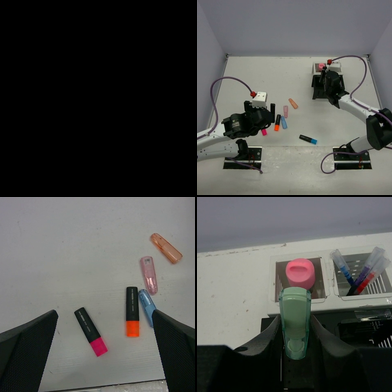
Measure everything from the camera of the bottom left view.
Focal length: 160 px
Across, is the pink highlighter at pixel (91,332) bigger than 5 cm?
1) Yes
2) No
2
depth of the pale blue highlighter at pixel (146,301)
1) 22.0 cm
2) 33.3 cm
2
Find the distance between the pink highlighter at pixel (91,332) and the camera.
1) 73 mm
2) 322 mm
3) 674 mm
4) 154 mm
2
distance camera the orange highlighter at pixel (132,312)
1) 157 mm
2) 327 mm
2
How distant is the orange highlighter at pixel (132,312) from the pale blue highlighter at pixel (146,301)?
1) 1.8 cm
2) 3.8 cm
2
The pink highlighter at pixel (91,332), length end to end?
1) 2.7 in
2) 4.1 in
2
